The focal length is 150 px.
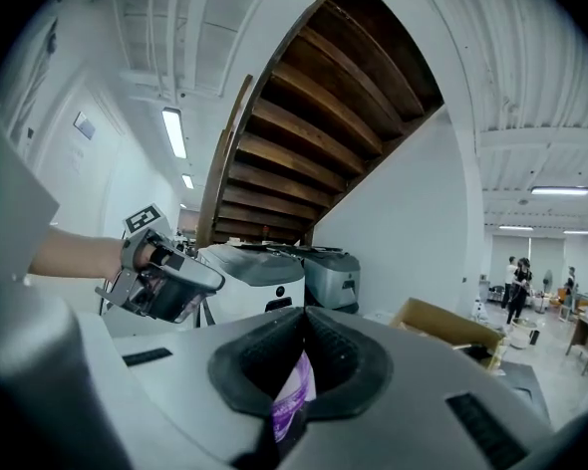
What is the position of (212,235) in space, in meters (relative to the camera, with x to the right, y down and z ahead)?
(-0.967, 0.007, 1.687)

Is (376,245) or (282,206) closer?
(376,245)

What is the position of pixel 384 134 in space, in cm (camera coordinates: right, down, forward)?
(82.1, -93.4, 109.4)

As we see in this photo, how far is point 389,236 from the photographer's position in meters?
1.187

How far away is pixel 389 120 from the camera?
0.917 m

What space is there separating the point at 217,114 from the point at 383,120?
1.893 m

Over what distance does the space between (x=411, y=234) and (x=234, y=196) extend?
5.390ft

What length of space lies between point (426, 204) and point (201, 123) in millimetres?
2804

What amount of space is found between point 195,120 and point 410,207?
2.763 metres

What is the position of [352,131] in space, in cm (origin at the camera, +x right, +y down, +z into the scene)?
(45.4, -82.8, 100.6)

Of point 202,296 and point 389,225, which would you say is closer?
point 202,296

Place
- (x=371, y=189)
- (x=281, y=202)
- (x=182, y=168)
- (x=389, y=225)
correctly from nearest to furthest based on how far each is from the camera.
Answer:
(x=389, y=225) < (x=371, y=189) < (x=281, y=202) < (x=182, y=168)

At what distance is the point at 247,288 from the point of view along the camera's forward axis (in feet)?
1.952

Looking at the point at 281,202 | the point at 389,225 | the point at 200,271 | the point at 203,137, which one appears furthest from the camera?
the point at 203,137

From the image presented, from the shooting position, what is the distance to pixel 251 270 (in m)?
0.625

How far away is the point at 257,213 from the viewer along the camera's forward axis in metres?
1.770

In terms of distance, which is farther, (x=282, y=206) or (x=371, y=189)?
(x=282, y=206)

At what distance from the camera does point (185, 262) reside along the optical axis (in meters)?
0.171

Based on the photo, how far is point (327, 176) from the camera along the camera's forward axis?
142.7 cm

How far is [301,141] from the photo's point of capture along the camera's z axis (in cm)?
106.1

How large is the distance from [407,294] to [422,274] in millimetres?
211

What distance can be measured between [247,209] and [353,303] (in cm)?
147.0

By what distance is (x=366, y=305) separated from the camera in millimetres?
1286
